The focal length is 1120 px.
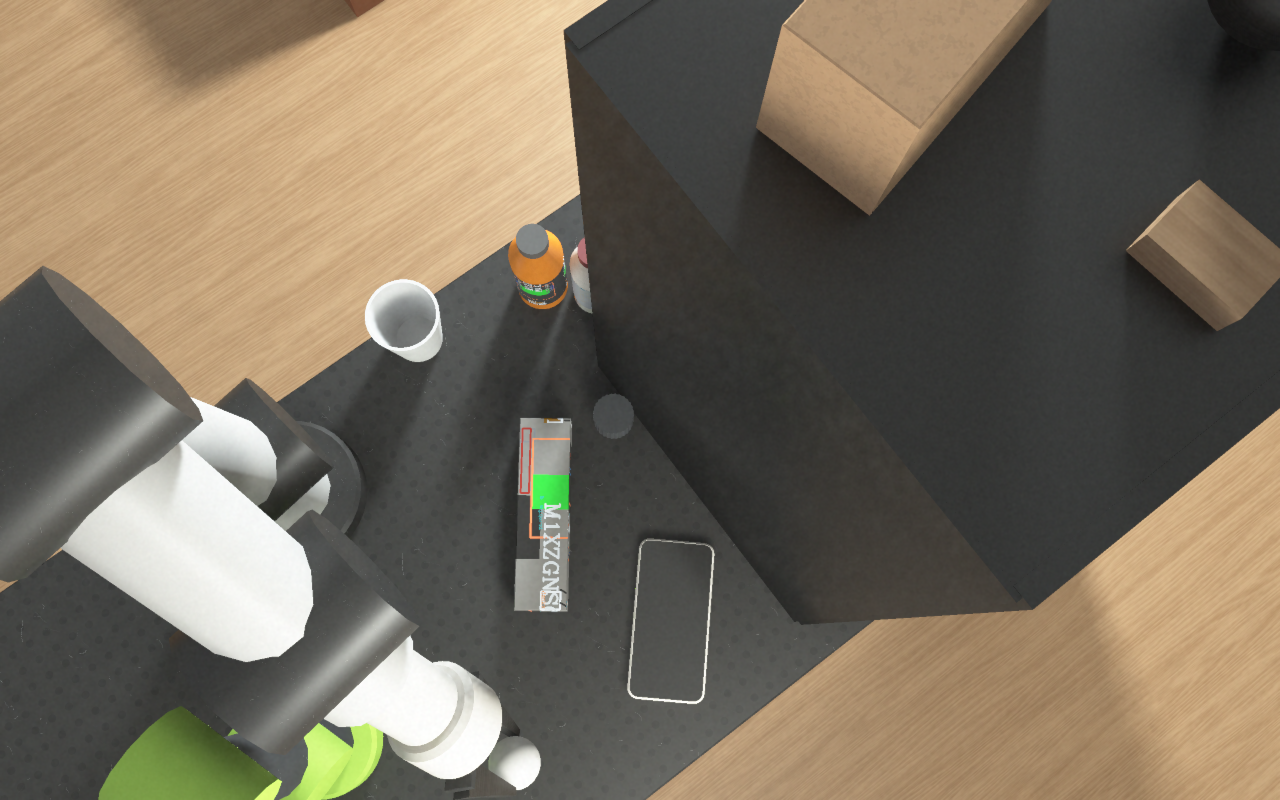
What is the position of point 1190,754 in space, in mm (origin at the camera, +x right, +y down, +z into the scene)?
(938, 604, 1905)

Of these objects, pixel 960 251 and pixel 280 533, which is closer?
pixel 960 251

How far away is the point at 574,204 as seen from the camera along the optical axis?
1188 mm

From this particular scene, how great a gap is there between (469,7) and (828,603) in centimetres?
167.1

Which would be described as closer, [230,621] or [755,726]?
[230,621]

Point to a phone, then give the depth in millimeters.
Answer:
(671, 621), 1091 millimeters

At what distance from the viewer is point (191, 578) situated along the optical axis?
606 millimetres

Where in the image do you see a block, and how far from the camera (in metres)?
(1209, 256), 0.486 metres

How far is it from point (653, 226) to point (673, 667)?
0.599 metres

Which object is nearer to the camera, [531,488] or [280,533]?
[280,533]

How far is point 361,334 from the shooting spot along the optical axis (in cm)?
203.9

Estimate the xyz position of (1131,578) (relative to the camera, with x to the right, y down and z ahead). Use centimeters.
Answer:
(86.4, 31.4, 196.5)

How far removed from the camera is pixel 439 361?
1.151 m

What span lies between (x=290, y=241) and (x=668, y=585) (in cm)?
127.9

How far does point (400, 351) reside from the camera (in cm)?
106.8

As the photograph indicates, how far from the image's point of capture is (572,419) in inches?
44.88

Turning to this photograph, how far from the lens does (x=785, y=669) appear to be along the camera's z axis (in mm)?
1091

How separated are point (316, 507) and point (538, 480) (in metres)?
0.211

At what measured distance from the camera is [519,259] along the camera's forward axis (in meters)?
1.055
